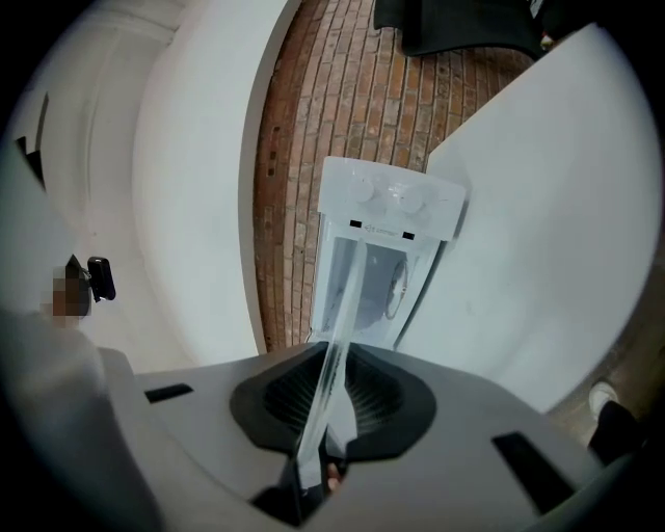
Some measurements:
From where this photo was taken, how far away is the point at (450, 277)?

25.7 centimetres.

Am I right that the point at (421, 292) is closer to the camera than the point at (457, 302), or not? Answer yes or no.

No.

Is the distance from the camera to the point at (286, 149) smaller than the distance from the camera to the point at (312, 296)? Answer yes or no.

Yes.

